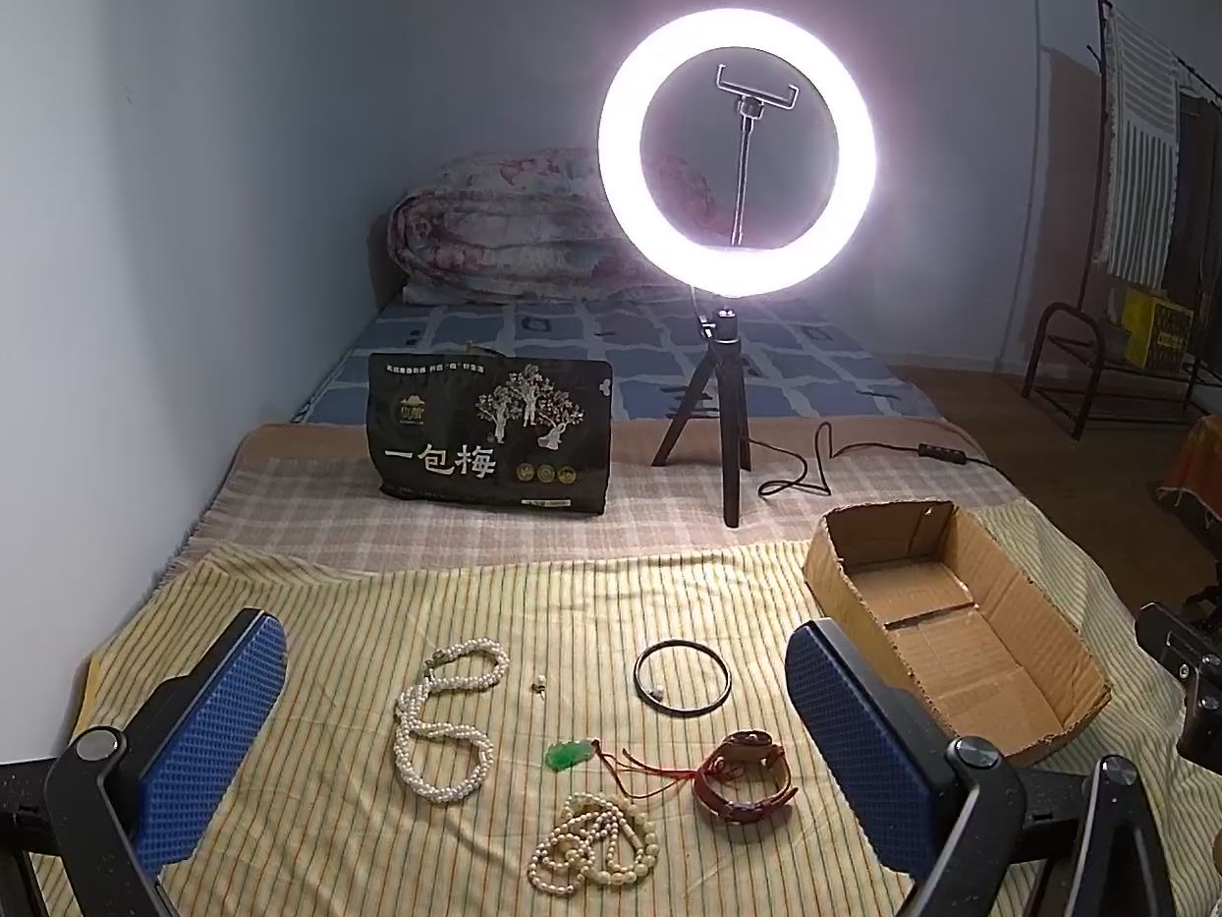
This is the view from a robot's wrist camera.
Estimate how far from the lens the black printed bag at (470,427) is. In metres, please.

approx. 0.577 m

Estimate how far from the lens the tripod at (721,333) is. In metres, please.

approx. 0.551 m

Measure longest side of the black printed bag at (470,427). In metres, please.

approx. 0.239 m

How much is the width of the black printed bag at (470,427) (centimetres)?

approx. 14.5 cm

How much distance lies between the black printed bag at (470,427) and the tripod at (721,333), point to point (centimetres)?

approx. 25.7 cm

